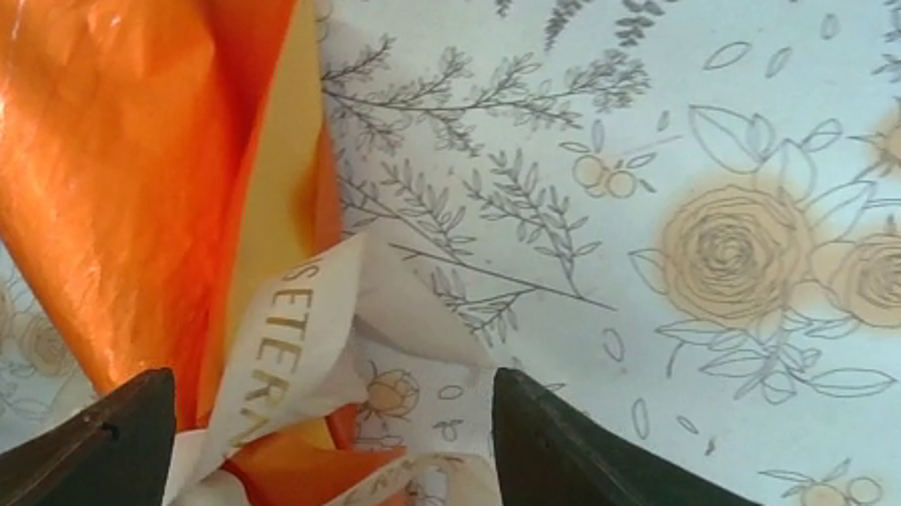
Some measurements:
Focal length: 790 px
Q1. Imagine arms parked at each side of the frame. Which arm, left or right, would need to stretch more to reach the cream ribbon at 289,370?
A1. right

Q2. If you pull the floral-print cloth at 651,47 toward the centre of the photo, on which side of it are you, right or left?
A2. left

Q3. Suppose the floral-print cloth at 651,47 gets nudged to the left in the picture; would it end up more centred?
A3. yes

